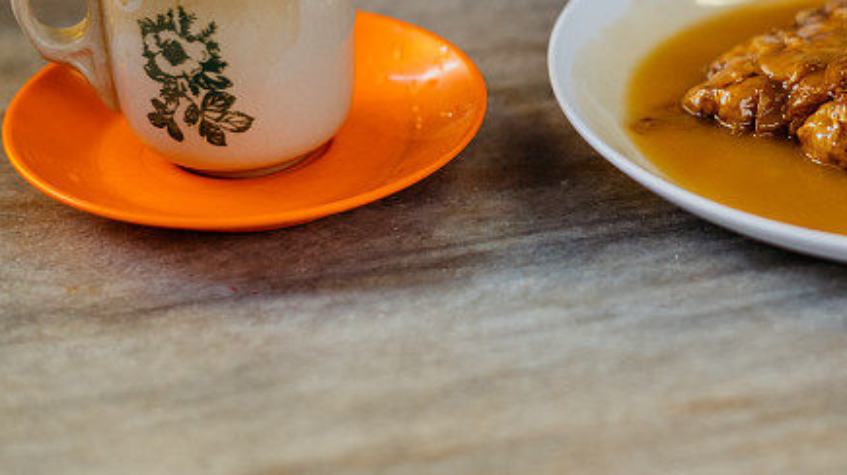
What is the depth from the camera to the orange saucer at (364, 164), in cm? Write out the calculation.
Edge pixels: (16, 170), (488, 91)
True size parallel to the image plane ≈ 15.2 cm
Size in pixels = √((488 − 16)² + (170 − 91)²) = 479 px
Focal length ≈ 2280 px
Depth = focal length × true size ÷ size in pixels = 2280 × 15.2 ÷ 479 = 72.4 cm
